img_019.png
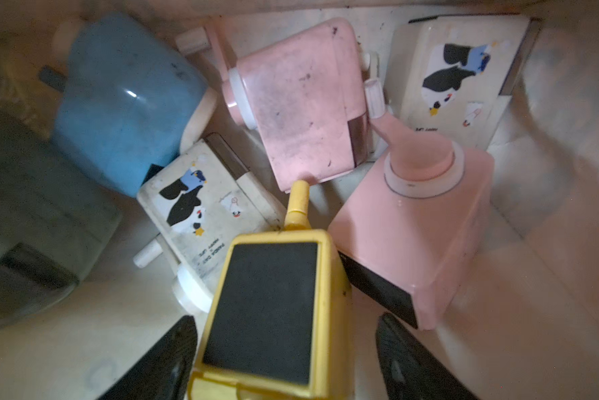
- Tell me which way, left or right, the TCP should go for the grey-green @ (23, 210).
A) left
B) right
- A
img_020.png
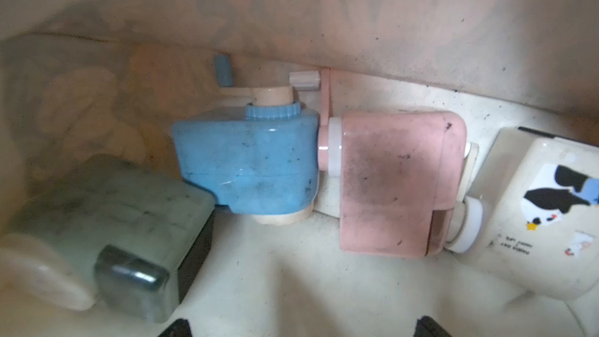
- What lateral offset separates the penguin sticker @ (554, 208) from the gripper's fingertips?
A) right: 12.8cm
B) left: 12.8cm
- A
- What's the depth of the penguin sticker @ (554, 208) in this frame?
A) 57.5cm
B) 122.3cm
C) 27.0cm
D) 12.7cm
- D
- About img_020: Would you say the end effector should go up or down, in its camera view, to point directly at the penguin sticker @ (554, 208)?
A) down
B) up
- B
